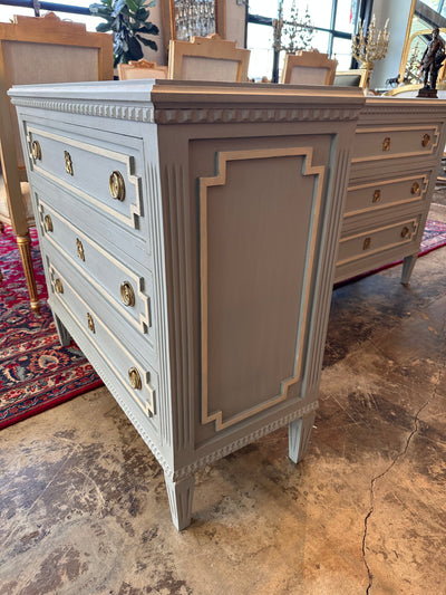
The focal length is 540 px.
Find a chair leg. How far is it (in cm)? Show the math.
Location: (28, 269)
Edges: (22, 236), (36, 313)
Apparent span = √((36 − 22)² + (313 − 236)²) = 78 px
Actual span ≈ 29.5 cm
Distance = focal length × actual span / apparent span = 540 × 29.5 / 78 = 204.2 cm
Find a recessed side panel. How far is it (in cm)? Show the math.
Location: (255, 279)
Edges: (240, 420), (269, 150)
Apparent span = √((269 − 240)² + (420 − 150)²) = 272 px
Actual span ≈ 60.0 cm
Distance = focal length × actual span / apparent span = 540 × 60.0 / 272 = 119.1 cm
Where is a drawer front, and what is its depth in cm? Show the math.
Location: (103, 338)
Edges: (45, 257), (155, 413)
Apparent span = √((155 − 45)² + (413 − 257)²) = 191 px
Actual span ≈ 49.8 cm
Distance = focal length × actual span / apparent span = 540 × 49.8 / 191 = 140.8 cm
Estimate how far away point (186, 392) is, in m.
1.147
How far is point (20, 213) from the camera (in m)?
1.989
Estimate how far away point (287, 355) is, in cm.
132.4
